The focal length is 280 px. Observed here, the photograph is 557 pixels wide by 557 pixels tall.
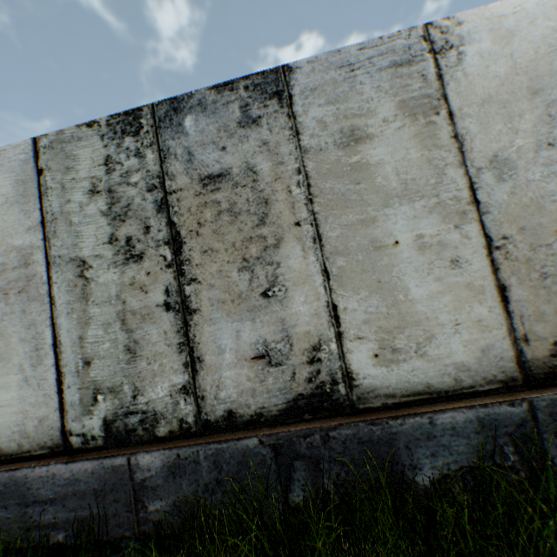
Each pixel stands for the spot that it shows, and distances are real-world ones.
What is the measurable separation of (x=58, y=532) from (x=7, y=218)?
282cm

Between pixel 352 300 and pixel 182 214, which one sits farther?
pixel 182 214

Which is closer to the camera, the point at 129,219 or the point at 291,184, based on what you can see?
the point at 291,184

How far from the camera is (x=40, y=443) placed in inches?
95.7

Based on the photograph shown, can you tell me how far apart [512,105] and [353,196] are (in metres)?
1.38

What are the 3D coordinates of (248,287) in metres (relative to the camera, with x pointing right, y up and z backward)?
(-0.25, -0.08, -2.31)

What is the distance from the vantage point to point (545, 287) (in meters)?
2.02

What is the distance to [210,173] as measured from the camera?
2.44 meters

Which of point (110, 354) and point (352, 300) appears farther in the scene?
point (110, 354)

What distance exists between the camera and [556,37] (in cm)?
215

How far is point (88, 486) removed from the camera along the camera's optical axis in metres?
2.30

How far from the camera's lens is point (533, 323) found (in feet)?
6.59

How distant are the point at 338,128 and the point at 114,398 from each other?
297 cm

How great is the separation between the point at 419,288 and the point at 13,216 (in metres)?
3.72

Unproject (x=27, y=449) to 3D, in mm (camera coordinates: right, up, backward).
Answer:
(-2203, -1500, -2443)

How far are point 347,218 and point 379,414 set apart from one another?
1525 mm

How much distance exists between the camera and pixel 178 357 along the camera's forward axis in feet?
7.66

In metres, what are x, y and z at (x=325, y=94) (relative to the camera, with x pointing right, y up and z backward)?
(0.39, 1.56, -2.36)

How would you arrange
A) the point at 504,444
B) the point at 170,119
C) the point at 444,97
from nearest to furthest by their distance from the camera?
the point at 504,444
the point at 444,97
the point at 170,119

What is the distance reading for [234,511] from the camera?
1.99m

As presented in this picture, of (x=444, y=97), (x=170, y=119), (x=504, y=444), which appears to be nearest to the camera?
(x=504, y=444)

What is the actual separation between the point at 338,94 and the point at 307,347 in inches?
83.5

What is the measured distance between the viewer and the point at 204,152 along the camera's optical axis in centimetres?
246
